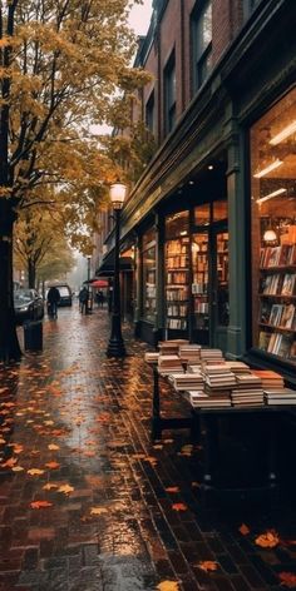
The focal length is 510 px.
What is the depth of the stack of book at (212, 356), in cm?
576.4
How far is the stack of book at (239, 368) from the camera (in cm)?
473.8
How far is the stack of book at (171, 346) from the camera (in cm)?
641.0
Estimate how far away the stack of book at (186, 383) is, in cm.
485.9
